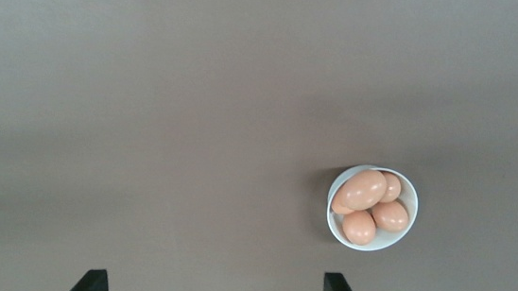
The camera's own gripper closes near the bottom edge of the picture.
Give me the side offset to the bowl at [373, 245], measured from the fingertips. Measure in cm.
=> Close to 19.3 cm right.
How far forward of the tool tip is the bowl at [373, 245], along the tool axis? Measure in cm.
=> Close to 32.5 cm.
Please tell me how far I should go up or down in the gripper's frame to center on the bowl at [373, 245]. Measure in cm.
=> Go 11.4 cm down.
